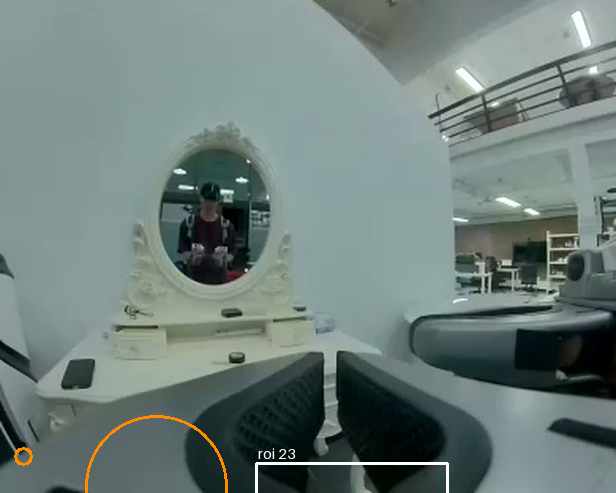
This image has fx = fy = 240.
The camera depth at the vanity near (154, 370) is 57.6 centimetres.
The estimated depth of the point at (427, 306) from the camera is 146.3 centimetres.
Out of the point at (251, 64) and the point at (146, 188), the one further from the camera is the point at (251, 64).
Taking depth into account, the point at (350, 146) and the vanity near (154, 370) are 131.8 centimetres apart.
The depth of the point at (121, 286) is 78.2 centimetres.
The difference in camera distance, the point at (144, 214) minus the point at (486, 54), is -183.9 centimetres.
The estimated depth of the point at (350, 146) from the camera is 126.4 centimetres.
